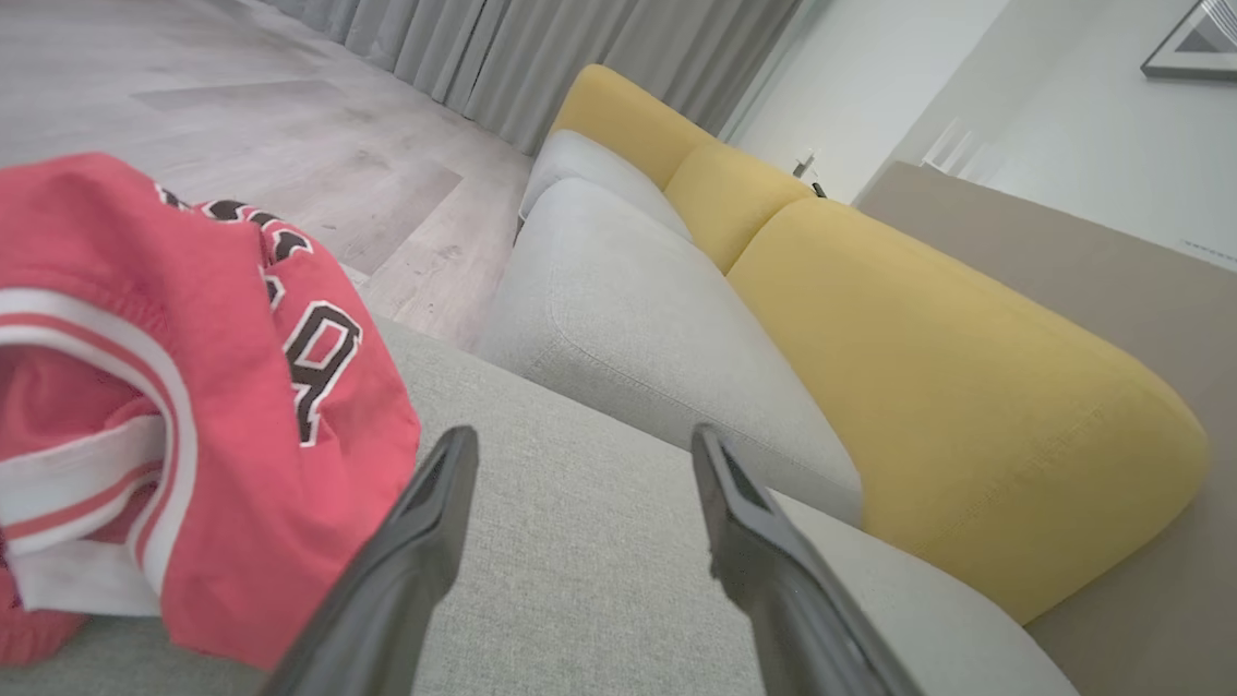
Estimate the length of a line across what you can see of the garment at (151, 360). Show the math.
True size ≈ 12.1 cm
Endpoints: (151, 180), (151, 614)
Size in pixels = 614 − 180 = 434 px
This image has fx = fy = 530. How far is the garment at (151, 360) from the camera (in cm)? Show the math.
Depth = focal length × true size / size in pixels = 530 × 12.1 / 434 = 14.8 cm
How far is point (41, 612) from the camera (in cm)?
13.3
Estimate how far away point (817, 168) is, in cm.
202.5
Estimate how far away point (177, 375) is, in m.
0.132
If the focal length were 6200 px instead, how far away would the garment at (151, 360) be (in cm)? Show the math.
Depth = focal length × true size / size in pixels = 6200 × 12.1 / 434 = 172.9 cm
